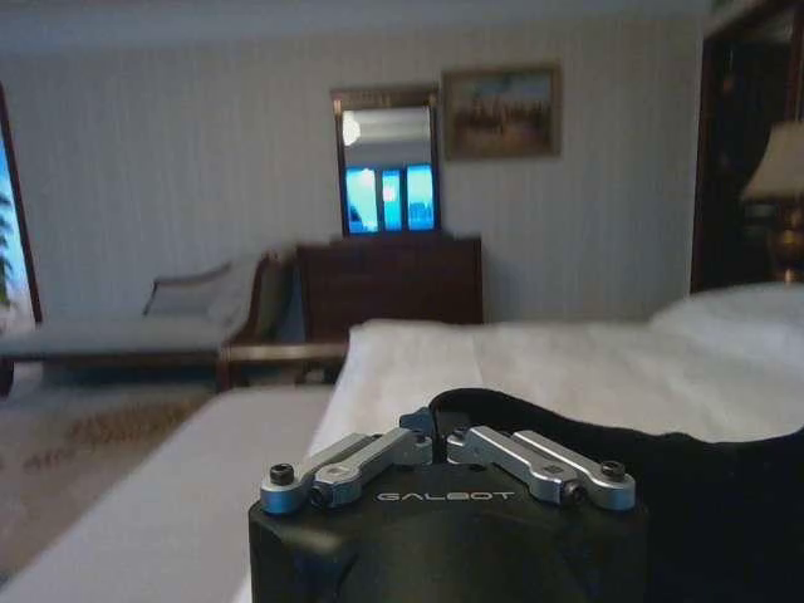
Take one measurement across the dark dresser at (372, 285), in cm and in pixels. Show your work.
Actual size ≈ 113.2 cm
Edge pixels: (301, 293), (481, 274)
Size in the image = √((481 - 301)² + (293 - 274)²) = 181 px
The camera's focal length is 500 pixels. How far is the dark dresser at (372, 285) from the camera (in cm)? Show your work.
Depth = focal length · actual size / size in the image = 500 · 113.2 / 181 = 312.7 cm
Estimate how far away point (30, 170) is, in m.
3.480
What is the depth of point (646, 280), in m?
3.514
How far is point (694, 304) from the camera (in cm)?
158.9
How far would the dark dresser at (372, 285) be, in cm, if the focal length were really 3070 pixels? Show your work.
Depth = focal length · actual size / size in the image = 3070 · 113.2 / 181 = 1920.0 cm
